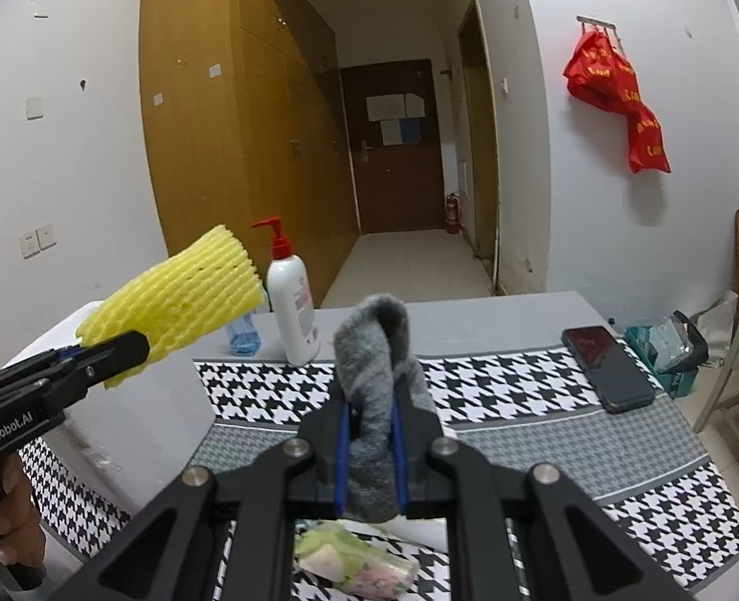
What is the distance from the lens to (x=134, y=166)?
4.123 ft

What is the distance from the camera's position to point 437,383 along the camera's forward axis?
1.264ft

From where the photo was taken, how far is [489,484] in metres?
0.060

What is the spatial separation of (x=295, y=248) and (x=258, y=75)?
1.049 metres

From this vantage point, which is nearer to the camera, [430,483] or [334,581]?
[430,483]

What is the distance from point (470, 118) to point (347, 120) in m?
1.643

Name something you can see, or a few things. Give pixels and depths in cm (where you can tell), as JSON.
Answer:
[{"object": "grey sock", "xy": [377, 389], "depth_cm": 9.8}, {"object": "houndstooth cloth", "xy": [531, 379], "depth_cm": 36.3}, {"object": "dark phone", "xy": [607, 368], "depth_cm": 32.9}, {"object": "clear wrapped packet", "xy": [358, 563]}, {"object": "small blue bottle", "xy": [244, 335], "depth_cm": 48.3}]

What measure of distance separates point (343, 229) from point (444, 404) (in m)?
2.977

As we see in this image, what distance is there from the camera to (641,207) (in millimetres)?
1060

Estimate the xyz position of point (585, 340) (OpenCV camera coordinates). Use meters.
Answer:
(0.296, 0.056, 0.385)

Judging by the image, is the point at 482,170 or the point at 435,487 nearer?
the point at 435,487

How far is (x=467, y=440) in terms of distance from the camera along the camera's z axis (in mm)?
298

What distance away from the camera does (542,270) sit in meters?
1.334

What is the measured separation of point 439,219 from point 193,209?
299.2 cm

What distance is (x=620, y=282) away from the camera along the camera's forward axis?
4.022ft

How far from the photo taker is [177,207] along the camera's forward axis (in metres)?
1.452

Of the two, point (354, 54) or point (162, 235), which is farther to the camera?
point (354, 54)

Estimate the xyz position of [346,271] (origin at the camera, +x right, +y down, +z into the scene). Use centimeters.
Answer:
(-20.7, -25.7, 294.3)
